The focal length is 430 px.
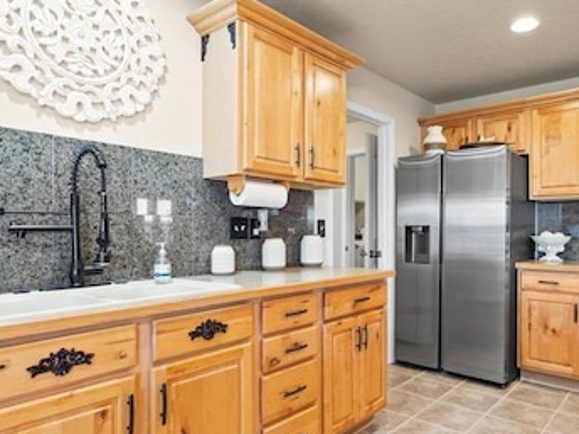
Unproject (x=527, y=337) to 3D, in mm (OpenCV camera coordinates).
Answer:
(1800, 907, 2976)

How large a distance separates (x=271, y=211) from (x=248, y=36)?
39.8 inches

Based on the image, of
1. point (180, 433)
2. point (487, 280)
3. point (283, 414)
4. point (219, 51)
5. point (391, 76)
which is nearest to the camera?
point (180, 433)

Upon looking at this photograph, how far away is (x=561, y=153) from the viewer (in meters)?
3.08

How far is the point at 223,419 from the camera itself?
1647mm

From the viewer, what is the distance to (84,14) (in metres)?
1.95

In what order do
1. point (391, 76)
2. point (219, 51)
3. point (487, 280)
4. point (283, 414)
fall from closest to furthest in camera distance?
point (283, 414) < point (219, 51) < point (487, 280) < point (391, 76)

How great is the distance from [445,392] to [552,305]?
39.7 inches

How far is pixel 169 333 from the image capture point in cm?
151

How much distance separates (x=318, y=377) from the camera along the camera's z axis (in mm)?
2045

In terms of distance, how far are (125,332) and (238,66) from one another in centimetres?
133

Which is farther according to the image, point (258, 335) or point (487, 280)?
point (487, 280)

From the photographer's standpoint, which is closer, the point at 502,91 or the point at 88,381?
the point at 88,381

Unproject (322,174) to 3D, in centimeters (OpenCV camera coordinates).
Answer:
(21, -25, 252)

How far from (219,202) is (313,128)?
68 cm

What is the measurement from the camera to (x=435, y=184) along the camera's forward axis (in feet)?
11.0

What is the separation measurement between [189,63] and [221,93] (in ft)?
0.83

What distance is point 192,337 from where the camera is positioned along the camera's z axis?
61.7 inches

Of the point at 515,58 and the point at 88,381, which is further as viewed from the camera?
the point at 515,58

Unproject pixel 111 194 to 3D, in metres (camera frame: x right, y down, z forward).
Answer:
(-0.76, -0.10, 2.03)

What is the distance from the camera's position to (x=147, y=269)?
212 cm

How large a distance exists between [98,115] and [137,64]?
305 mm

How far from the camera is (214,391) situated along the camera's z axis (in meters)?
1.63
